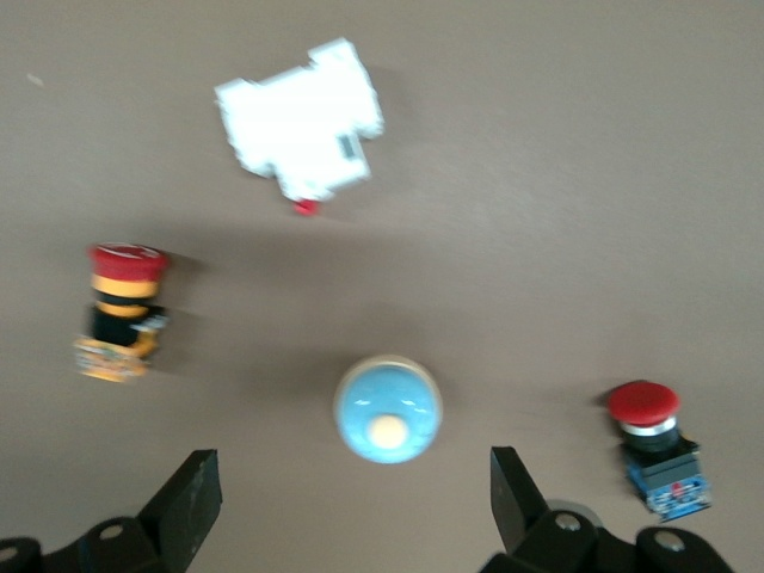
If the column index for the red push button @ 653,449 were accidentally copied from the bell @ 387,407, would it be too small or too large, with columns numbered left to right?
Too small.
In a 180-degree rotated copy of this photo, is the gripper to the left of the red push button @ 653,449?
No.
